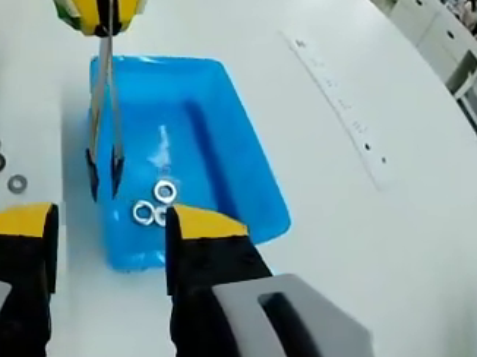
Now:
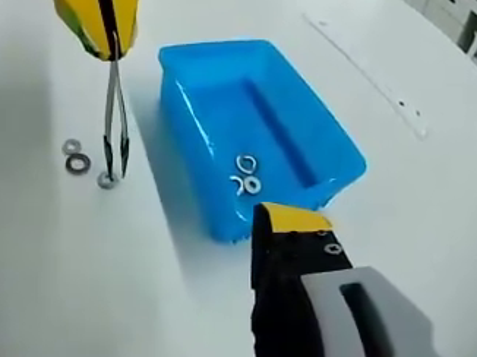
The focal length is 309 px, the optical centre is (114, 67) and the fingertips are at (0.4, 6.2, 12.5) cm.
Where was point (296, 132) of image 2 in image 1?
[229, 165]
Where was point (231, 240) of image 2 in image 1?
[129, 271]
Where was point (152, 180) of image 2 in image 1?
[63, 195]
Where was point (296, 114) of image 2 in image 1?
[232, 146]
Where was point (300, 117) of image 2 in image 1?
[236, 150]
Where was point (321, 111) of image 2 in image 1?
[255, 148]
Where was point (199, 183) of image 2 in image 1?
[106, 209]
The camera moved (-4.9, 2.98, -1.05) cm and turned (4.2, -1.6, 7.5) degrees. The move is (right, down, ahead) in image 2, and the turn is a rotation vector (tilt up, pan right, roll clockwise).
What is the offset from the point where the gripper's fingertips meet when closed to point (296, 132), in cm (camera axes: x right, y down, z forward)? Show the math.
Same point in image 1: (229, 165)
Lens distortion: significant, but it mostly cancels in the depth
Corrected for the turn = (229, 165) rotated by (-4.2, 1.6, -7.5) degrees = (256, 175)
Disparity in y = 175 − 132 = 43 px
Pixels from centre = 175 − 67 = 108 px
Depth = (focal length × move down − pixels from centre × move ahead) ÷ disparity = (309 × 2.98 − 108 × (-1.05)) ÷ 43 = (920.82 − (-113.4)) ÷ 43 = 1034.22 ÷ 43 = 24.1 cm
Right of the camera ≈ 16.5 cm
Down from the camera ≈ 5.9 cm
Offset = (right, down, depth) − fingertips = (16.5, 5.9, 24.1) − (0.4, 6.2, 12.5) = (16.1, -0.3, 11.6) cm
Would closing now pinch that exact spot? no
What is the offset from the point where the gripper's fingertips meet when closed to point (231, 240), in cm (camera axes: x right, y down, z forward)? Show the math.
Same point in image 1: (129, 271)
Lens distortion: too large to triangulate
Estimated depth ≈ 17.3 cm
Right of the camera ≈ 7.9 cm
Down from the camera ≈ 11.6 cm
Offset = (right, down, depth) − fingertips = (7.9, 11.6, 17.3) − (0.4, 6.2, 12.5) = (7.5, 5.4, 4.8) cm
Would closing now pinch that exact spot? no
